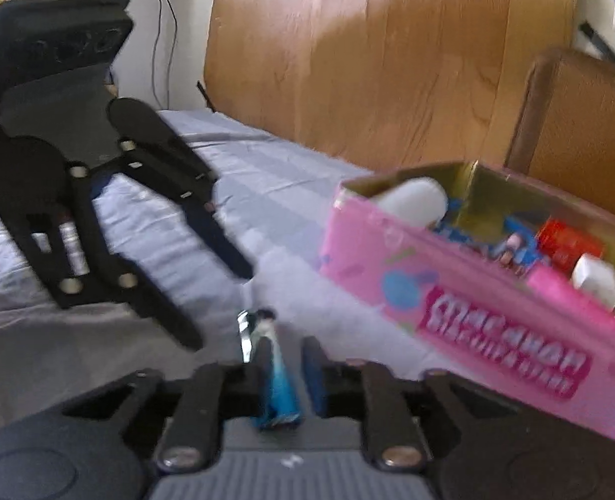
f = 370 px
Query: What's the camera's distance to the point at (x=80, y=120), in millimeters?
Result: 165 mm
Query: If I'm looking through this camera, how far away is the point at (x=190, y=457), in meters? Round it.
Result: 0.05 m
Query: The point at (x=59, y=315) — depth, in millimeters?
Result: 202 mm
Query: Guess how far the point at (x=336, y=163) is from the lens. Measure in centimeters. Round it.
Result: 58 cm
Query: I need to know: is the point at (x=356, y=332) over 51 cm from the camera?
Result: nope
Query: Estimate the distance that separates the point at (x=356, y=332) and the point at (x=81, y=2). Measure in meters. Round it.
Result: 0.25 m
